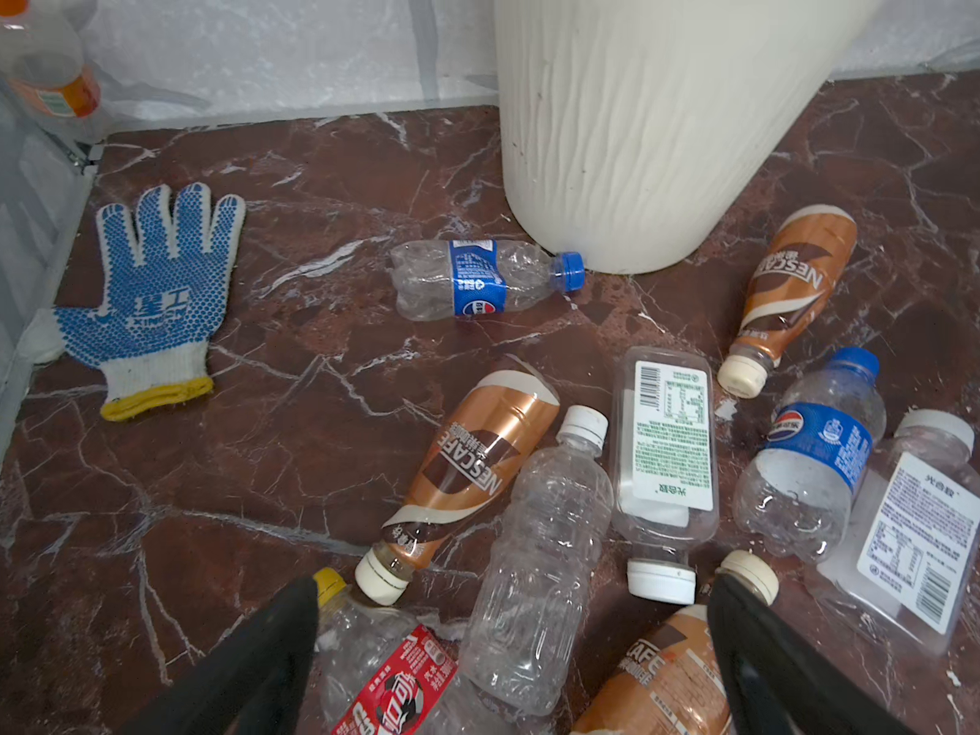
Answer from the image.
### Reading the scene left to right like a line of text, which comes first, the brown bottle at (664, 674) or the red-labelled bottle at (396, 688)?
The red-labelled bottle

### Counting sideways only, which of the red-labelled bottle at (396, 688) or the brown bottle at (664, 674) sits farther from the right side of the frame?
The red-labelled bottle

